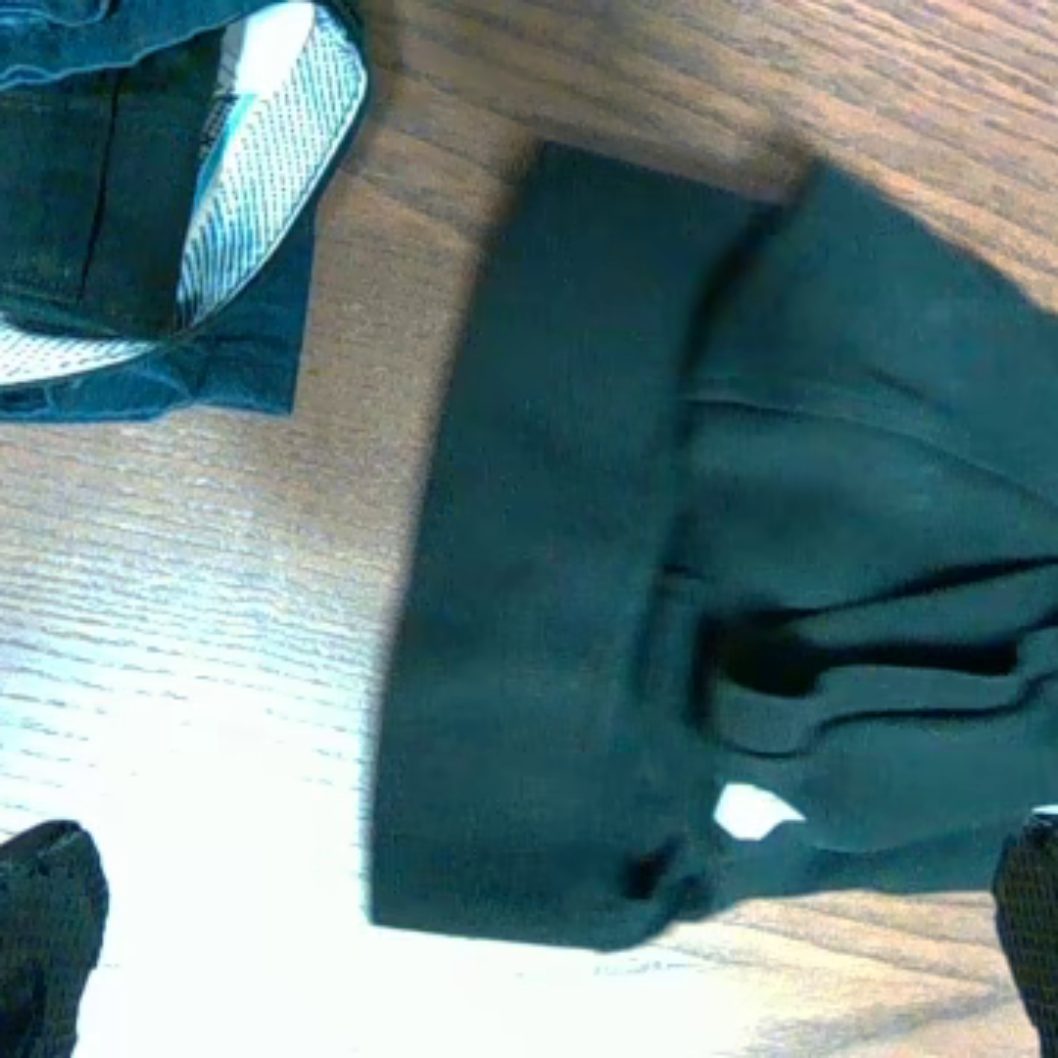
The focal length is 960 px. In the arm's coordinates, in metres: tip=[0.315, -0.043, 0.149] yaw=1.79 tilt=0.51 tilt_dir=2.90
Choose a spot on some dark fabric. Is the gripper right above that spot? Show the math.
Dark fabric: at (883, 556)
Spot straight below the gripper: (403, 656)
Gap right in the picture ≈ 0.133 m
Gap up in the picture ≈ 0.027 m
Picture right, in the arm's axes = (cos(yaw), sin(yaw)) = (cos(1.79), sin(1.79)) = (-0.217, 0.976)
Picture up, in the arm's axes = (-sin(yaw), cos(yaw)) = (-0.976, -0.217)
Move = gap right · picture right + gap up · picture up = 0.133 · (-0.217, 0.976) + 0.027 · (-0.976, -0.217) = (-0.055, 0.124) m
Target = tip + move = (0.315, -0.043) + (-0.055, 0.124) = (0.260, 0.081) m
Length of the move = √((-0.055)² + 0.124²) = 0.136 m
Lined up (within 0.02 m)? 0.136 ≥ 0.02, so no
